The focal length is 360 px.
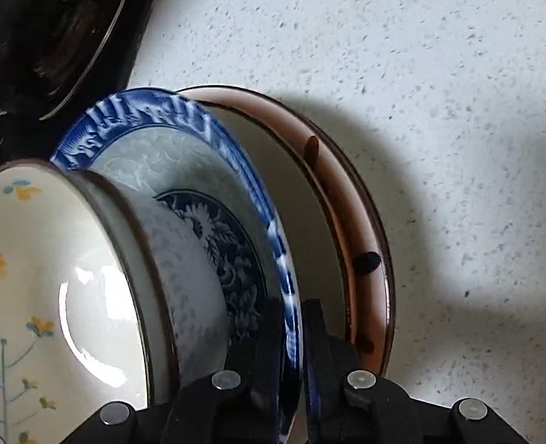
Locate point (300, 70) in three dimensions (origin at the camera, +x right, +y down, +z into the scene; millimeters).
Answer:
(13, -74, 165)

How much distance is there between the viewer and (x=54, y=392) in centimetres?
14.0

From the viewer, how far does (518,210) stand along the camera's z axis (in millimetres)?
114

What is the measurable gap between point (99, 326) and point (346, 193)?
124 millimetres

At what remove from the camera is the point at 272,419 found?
0.068 m

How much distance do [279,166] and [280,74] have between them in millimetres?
57

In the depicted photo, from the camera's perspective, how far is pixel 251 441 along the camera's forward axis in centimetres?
6.2

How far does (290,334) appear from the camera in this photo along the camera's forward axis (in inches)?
3.90

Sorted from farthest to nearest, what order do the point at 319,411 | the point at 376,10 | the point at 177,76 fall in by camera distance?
1. the point at 177,76
2. the point at 376,10
3. the point at 319,411

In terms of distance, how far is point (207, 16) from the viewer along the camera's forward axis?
200 millimetres

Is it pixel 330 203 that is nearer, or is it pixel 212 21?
pixel 330 203

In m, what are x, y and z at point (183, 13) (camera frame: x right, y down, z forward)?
(-0.063, -0.143, 0.212)

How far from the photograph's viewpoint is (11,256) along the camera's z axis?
138mm

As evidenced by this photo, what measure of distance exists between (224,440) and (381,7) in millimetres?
181

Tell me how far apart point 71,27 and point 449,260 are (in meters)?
0.340

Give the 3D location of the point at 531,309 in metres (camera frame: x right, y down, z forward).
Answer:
(0.098, 0.034, 0.108)

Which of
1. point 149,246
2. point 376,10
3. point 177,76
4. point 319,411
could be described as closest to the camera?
point 319,411

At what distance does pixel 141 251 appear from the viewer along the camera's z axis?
95 millimetres

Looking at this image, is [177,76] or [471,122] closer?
[471,122]

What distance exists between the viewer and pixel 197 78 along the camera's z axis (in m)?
0.196

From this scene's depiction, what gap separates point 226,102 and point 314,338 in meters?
0.111

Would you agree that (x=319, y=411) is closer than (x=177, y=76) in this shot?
Yes

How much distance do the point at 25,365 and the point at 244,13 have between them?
0.742ft
